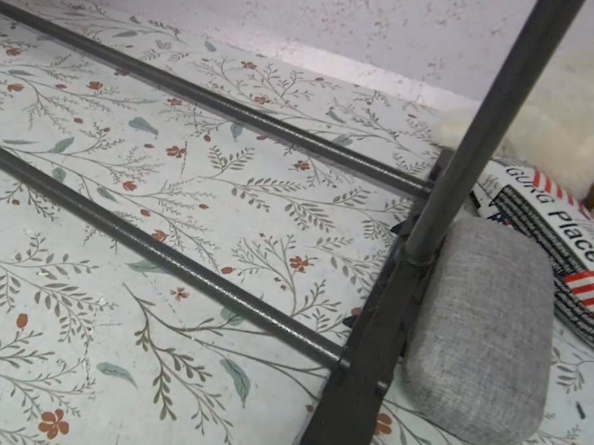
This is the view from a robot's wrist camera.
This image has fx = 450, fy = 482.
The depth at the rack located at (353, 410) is 8.4 inches.
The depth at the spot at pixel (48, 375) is 7.8 inches.
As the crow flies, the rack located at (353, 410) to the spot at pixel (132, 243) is 6.3 inches.
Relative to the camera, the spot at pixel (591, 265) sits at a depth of 13.1 inches.
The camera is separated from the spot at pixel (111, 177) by 12.9 inches.
